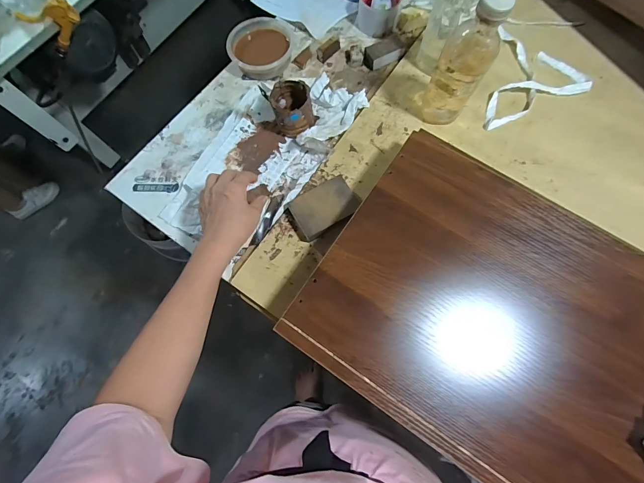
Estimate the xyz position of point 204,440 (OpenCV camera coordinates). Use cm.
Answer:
(-41.8, 70.6, 112.5)

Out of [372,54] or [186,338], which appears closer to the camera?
[186,338]

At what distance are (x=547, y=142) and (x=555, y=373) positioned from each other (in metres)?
0.394

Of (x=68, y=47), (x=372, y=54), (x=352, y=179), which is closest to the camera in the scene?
(x=352, y=179)

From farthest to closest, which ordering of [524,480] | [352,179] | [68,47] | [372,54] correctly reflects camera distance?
[68,47] → [372,54] → [352,179] → [524,480]

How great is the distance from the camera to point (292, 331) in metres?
0.396

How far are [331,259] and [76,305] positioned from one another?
1434mm

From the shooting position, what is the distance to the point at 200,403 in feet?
3.832

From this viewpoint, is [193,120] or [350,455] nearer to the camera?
[350,455]

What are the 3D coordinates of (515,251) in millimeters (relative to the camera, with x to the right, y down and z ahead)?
(257, 14, 423)

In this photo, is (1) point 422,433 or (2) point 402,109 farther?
(2) point 402,109

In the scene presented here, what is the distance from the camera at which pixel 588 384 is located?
380 mm

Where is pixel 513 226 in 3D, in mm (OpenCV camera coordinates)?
(261, -21, 434)

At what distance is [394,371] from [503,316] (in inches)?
6.04

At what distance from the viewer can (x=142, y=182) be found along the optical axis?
1.864 feet

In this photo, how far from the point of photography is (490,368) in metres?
0.384

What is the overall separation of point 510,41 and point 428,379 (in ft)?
2.088

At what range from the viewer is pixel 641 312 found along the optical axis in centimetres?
39.7

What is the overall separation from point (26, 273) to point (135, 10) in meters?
1.200

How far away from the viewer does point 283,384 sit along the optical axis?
4.137ft

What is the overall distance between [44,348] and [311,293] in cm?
146.8

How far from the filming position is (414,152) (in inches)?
18.39

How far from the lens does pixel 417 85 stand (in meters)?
0.591
